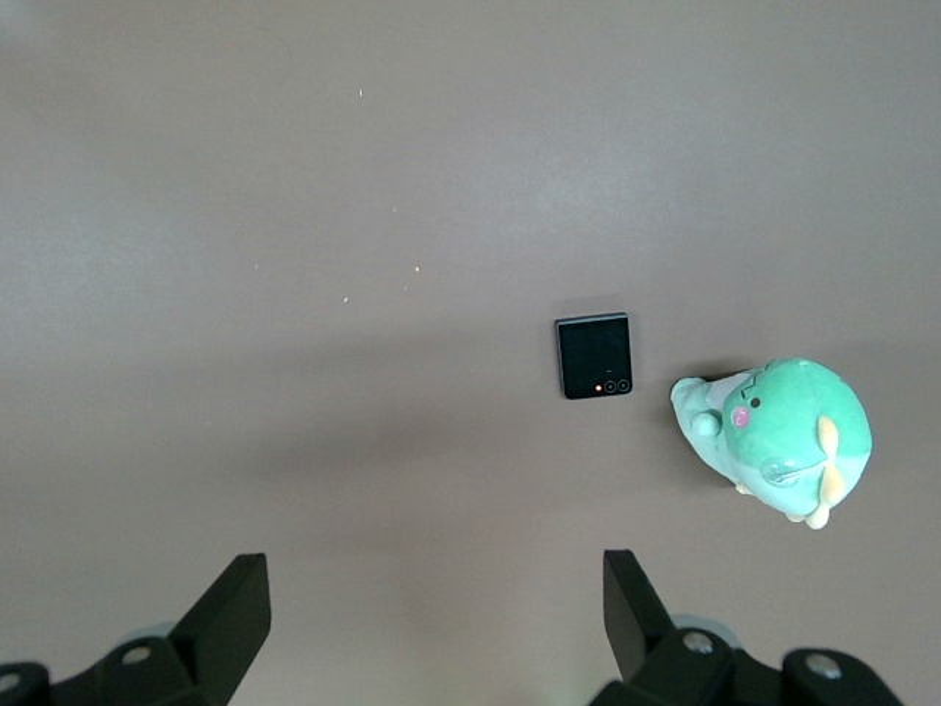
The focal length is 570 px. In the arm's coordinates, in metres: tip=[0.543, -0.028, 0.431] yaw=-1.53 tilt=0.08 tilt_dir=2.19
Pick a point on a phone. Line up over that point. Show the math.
Phone: pixel (593, 341)
Spot straight below the gripper: (485, 346)
Error right in the image ≈ 0.110 m
Error up in the image ≈ 0.006 m
Image right, in the arm's axes = (cos(yaw), sin(yaw)) = (cos(-1.53), sin(-1.53)) = (0.041, -0.999)
Image up, in the arm's axes = (-sin(yaw), cos(yaw)) = (0.999, 0.041)
Move = error right × image right + error up × image up = 0.110 × (0.041, -0.999) + 0.006 × (0.999, 0.041) = (0.011, -0.110) m
Target = tip + move = (0.543, -0.028) + (0.011, -0.110) = (0.554, -0.138) m
Length of the move = √(0.011² + (-0.110)²) = 0.111 m
Already lined up (within 0.02 m)? 0.111 ≥ 0.02, so no
